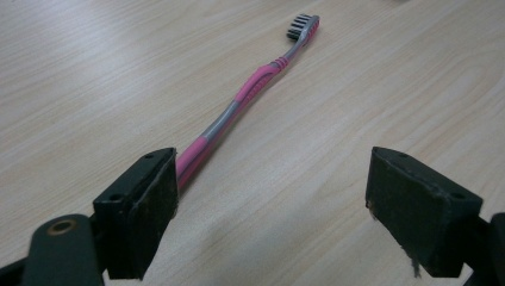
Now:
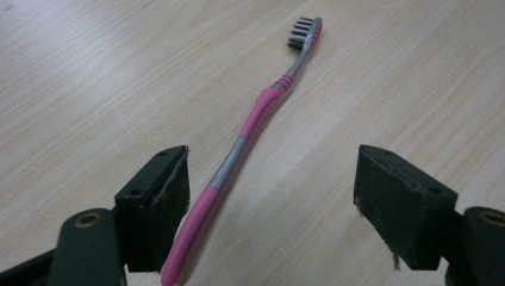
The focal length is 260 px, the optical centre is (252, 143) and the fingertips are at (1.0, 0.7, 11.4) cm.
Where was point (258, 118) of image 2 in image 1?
[251, 88]
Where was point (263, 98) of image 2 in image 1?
[259, 72]
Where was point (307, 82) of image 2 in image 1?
[300, 67]
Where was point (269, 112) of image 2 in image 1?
[263, 86]
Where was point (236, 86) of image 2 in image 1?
[236, 65]
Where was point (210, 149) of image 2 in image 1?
[206, 112]
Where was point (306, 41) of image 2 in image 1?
[303, 32]
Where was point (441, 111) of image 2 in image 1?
[417, 99]
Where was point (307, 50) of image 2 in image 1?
[303, 39]
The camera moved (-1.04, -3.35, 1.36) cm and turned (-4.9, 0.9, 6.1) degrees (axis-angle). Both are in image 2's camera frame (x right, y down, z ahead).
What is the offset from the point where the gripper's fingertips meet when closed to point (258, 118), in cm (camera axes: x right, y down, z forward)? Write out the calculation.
In image 1: (251, 88)
Lens distortion: small
Without the rotation = (251, 88) rotated by (4.9, -0.9, -6.1) degrees = (240, 65)
Parallax in y = 65 - 118 = -53 px
Pixels from centre = 65 - 143 = -78 px
Depth = (focal length · move down - pixels from centre · move ahead) / parallax = (260 · (-3.35) - (-78) · 1.36) / (-53) = (-871 - (-106.08)) / (-53) = -764.92 / (-53) = 14.4 cm
Right of the camera = (x - centre x) · depth / focal length = (258 - 252) · 14.4 / 260 = 0.3 cm
Down from the camera = (y - centre y) · depth / focal length = (118 - 143) · 14.4 / 260 = -1.4 cm
Offset = (right, down, depth) - fingertips = (0.3, -1.4, 14.4) - (1.0, 0.7, 11.4) = (-0.7, -2.1, 3.0) cm
Between the fingers? no
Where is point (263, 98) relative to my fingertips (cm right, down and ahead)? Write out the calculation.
In image 1: (259, 72)
Lens distortion: small
Without the rotation = (259, 72) rotated by (4.9, -0.9, -6.1) degrees = (246, 47)
Parallax in y = 47 - 98 = -51 px
Pixels from centre = 47 - 143 = -96 px
Depth = (focal length · move down - pixels from centre · move ahead) / parallax = (260 · (-3.35) - (-96) · 1.36) / (-51) = (-871 - (-130.56)) / (-51) = -740.44 / (-51) = 14.5 cm
Right of the camera = (x - centre x) · depth / focal length = (263 - 252) · 14.5 / 260 = 0.6 cm
Down from the camera = (y - centre y) · depth / focal length = (98 - 143) · 14.5 / 260 = -2.5 cm
Offset = (right, down, depth) - fingertips = (0.6, -2.5, 14.5) - (1.0, 0.7, 11.4) = (-0.4, -3.2, 3.1) cm
Between the fingers? no
